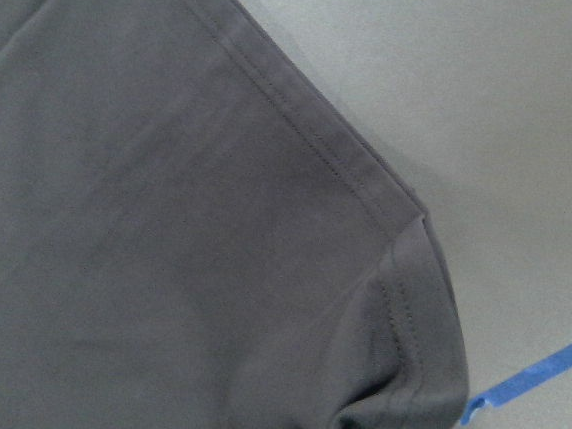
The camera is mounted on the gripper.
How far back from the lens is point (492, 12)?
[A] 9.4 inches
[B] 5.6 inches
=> A
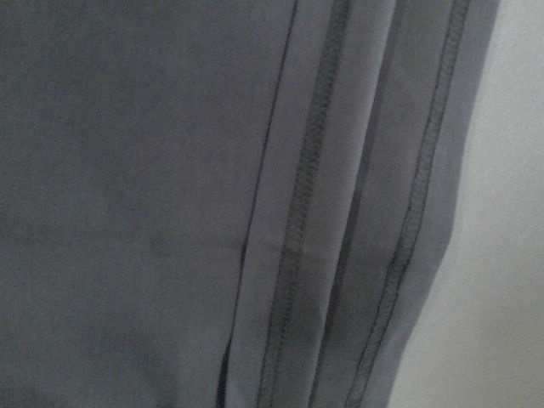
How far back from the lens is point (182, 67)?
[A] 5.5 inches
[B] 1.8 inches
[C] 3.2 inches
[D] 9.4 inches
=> A
